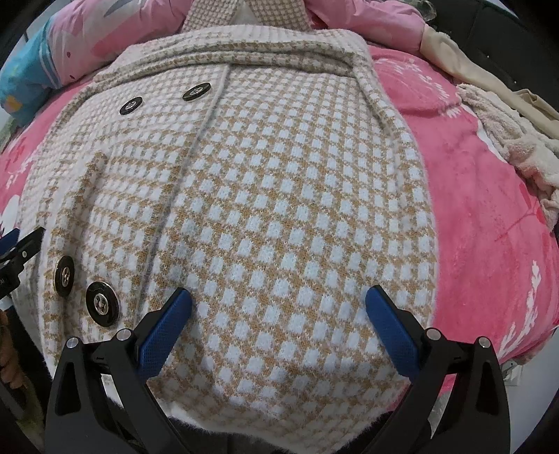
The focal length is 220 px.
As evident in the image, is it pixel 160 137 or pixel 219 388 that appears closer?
pixel 219 388

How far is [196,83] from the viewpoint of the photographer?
0.162 metres

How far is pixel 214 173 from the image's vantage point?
12.2 cm

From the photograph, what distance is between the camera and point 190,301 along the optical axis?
9.8cm

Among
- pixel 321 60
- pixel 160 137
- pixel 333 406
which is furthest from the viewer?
pixel 321 60

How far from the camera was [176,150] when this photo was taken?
12.4cm

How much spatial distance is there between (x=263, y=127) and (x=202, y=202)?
0.230 feet

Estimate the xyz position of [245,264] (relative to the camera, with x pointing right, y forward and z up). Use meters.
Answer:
(-0.016, 0.103, -0.016)

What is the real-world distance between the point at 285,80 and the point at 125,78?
0.218m

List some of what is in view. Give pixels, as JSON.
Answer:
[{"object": "cream fluffy garment", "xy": [516, 147]}]

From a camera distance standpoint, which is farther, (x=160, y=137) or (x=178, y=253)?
(x=160, y=137)

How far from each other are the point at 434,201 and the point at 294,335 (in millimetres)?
134

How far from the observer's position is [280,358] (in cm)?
8.8

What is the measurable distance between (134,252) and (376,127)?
0.191 metres

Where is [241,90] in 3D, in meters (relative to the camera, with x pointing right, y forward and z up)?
(-0.032, 0.161, 0.125)

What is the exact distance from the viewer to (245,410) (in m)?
0.083

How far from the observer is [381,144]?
0.455 ft

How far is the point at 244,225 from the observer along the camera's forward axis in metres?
0.110
